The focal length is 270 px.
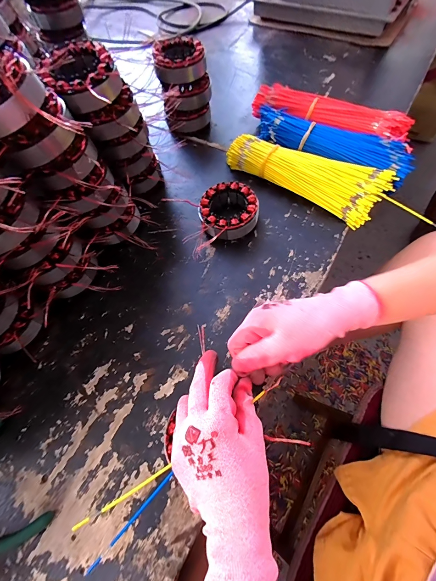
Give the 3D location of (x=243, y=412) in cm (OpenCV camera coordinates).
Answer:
(2.4, 11.1, 24.9)

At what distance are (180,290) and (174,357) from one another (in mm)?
95

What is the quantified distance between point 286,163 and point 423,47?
51.1cm

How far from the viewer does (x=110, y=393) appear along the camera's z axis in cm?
33.4

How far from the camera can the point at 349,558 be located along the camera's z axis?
1.107 ft

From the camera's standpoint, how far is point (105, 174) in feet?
1.168

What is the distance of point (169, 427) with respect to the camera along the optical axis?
27.8 centimetres

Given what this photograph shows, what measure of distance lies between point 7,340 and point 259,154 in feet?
1.440

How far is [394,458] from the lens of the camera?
0.374 metres

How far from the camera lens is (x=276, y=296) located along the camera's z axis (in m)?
0.367

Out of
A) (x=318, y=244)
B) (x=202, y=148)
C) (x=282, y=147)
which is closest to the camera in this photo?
(x=318, y=244)

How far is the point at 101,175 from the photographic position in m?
0.348

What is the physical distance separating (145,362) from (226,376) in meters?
0.138

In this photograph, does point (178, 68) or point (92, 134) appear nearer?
point (92, 134)

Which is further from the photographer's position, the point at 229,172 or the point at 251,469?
the point at 229,172

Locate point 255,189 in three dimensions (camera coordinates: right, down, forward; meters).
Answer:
(0.063, -0.170, 0.461)

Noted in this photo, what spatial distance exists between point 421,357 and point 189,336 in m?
0.341

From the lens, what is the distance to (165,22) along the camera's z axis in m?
0.731

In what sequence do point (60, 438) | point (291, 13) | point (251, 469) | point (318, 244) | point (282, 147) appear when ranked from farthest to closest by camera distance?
1. point (291, 13)
2. point (282, 147)
3. point (318, 244)
4. point (60, 438)
5. point (251, 469)

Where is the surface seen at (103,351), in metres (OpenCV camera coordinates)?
(-0.152, 0.081, 0.360)

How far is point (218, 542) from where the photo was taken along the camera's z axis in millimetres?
204

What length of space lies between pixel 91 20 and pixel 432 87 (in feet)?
3.887
